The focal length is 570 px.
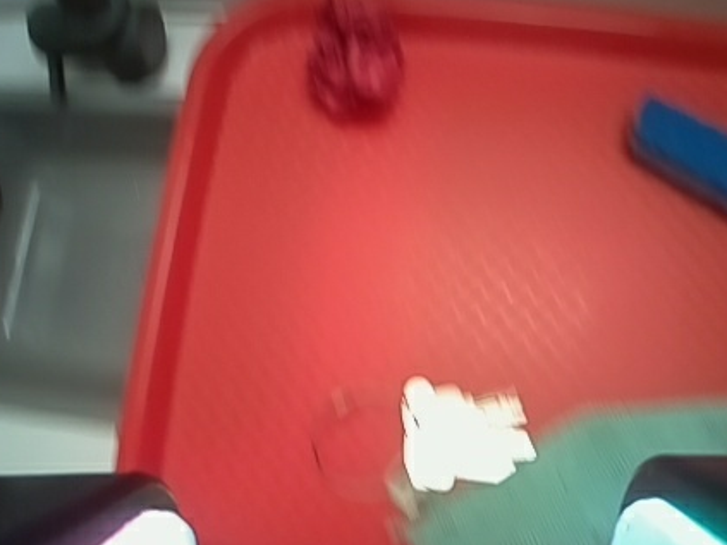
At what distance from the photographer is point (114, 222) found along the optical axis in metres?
0.307

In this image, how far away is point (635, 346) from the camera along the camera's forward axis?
0.855 feet

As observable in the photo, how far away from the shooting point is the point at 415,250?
27.8 centimetres

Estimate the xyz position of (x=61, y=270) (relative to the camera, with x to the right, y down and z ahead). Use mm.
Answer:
(-162, -1, 304)

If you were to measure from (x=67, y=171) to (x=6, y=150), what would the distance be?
0.138 ft

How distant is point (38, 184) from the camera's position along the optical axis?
315 mm

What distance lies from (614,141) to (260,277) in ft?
0.623

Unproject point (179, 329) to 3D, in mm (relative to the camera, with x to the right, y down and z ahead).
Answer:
(-90, 28, 279)

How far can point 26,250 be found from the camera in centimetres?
30.8

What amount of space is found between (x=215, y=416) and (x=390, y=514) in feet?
0.312

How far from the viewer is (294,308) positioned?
0.911ft

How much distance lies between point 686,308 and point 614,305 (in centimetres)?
3.5

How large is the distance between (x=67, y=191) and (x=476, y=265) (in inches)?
8.80

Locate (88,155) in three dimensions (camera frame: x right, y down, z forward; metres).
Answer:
(-0.151, -0.065, 0.315)

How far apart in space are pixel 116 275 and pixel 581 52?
270 mm

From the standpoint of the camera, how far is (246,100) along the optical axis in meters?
0.302

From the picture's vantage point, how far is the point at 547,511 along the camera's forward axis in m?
0.244

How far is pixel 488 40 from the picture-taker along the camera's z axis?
297 mm
